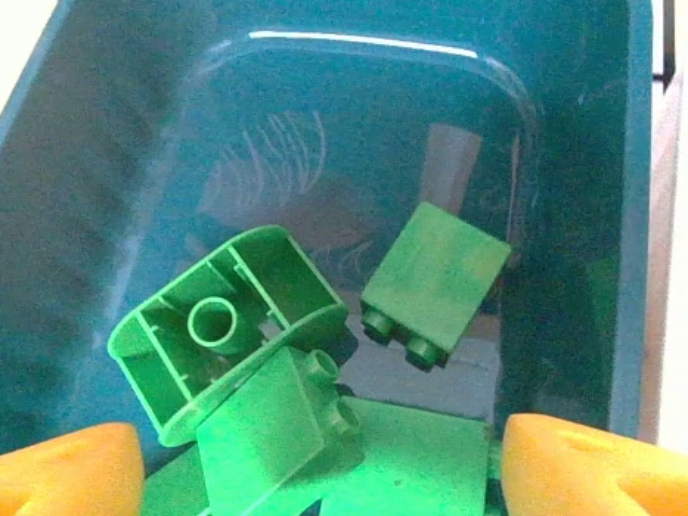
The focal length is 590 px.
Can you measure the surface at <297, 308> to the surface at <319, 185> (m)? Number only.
0.064
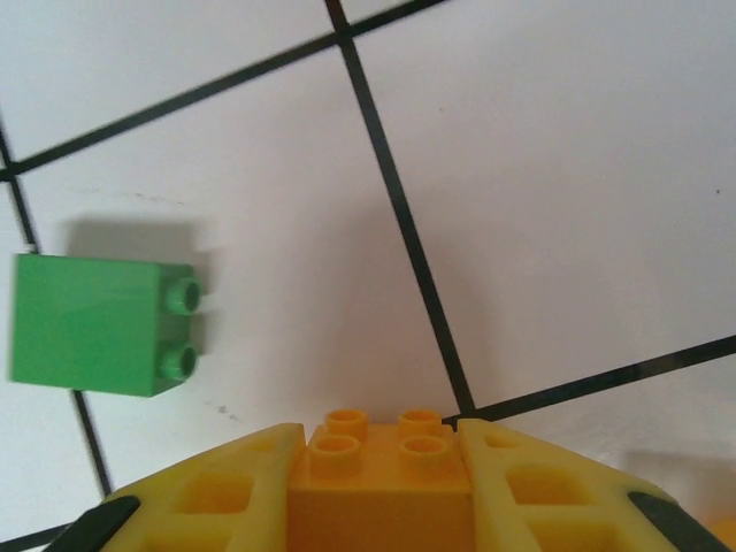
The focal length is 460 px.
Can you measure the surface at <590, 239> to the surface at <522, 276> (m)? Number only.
0.018
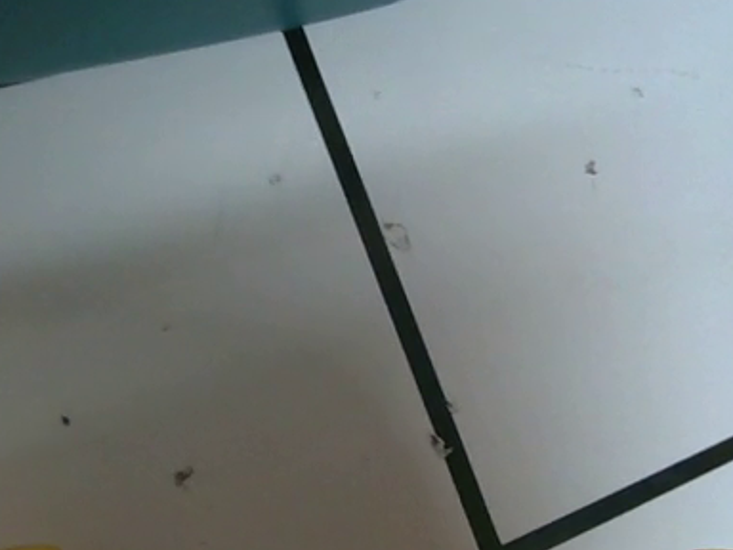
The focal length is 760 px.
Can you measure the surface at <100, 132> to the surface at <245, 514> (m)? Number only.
0.064
